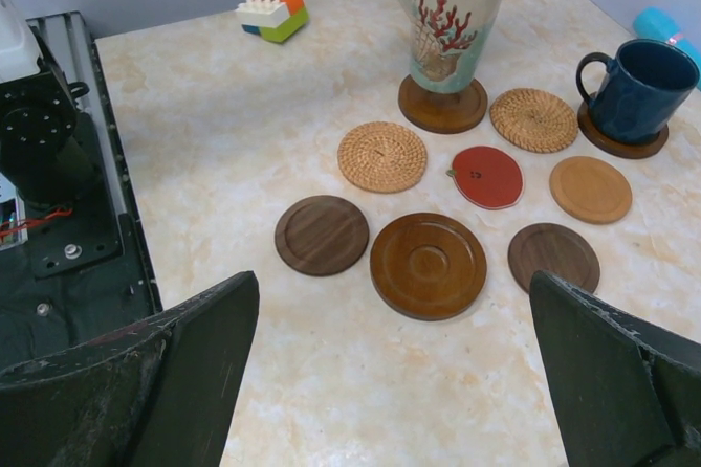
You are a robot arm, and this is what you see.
### Of two statements, 'the dark blue cup is left of the centre' and 'the dark blue cup is right of the centre', which is false, the second or the first?
A. the first B. the second
A.

### After exchanging the two side halves of this picture, would the right half contain the dark blue cup?
A. yes B. no
B.

### In a NumPy image array indexed as img[row, col] with row 0 at the top, is the row index of the cream mug larger than that of the dark blue cup?
A. no B. yes
A.

